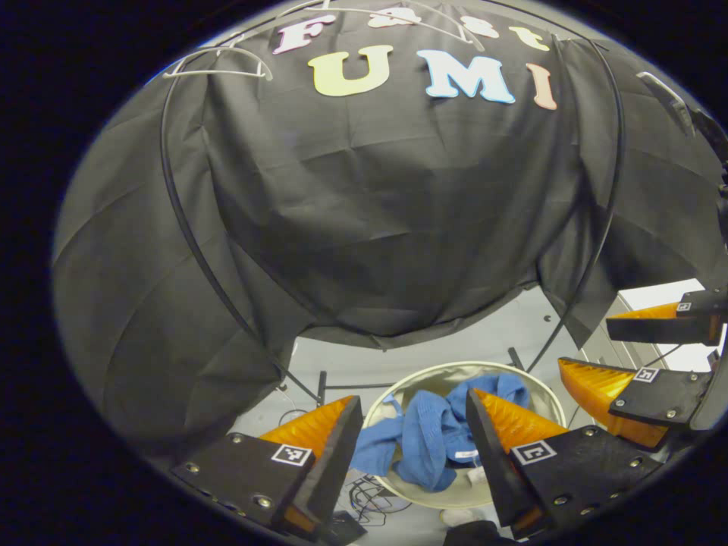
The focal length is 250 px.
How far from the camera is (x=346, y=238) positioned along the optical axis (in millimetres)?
811

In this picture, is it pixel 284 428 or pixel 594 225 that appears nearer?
pixel 284 428

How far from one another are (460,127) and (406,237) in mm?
442

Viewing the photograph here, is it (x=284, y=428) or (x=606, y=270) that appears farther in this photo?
(x=606, y=270)

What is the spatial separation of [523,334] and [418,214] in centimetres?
84.1

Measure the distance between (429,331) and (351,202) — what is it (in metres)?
0.790

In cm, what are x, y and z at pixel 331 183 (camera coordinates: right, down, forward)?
(-10.8, -31.1, 70.3)

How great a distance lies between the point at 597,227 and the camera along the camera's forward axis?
23.00 inches

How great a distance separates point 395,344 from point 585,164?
1236 mm

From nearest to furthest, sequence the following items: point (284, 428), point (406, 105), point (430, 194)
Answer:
point (284, 428), point (406, 105), point (430, 194)

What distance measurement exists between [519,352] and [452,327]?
0.364m

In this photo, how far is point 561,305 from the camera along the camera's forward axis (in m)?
0.875

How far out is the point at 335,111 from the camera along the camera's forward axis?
1.825 ft

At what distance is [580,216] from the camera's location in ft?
2.094

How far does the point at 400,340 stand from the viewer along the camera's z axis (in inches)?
45.53

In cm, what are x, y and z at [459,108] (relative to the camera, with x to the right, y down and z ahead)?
(23.9, -53.3, 49.3)

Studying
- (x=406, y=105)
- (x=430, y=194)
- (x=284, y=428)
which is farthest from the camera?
(x=430, y=194)

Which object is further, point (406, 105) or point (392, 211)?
point (392, 211)

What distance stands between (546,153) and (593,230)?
41.1 cm

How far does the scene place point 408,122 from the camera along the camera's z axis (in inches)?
21.56

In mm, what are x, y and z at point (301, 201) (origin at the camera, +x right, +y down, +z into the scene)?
(-212, -263, 748)

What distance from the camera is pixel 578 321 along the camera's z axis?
0.837 m

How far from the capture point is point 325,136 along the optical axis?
0.611 meters
